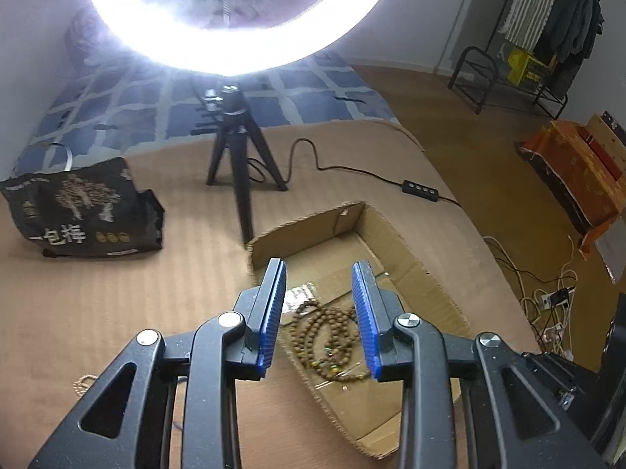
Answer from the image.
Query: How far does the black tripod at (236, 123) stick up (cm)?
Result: 18.5 cm
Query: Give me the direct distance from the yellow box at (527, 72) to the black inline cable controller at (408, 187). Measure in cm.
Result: 190.5 cm
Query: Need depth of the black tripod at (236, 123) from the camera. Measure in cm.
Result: 27.4 cm
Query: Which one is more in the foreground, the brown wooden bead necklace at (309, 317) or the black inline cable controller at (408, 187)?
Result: the brown wooden bead necklace
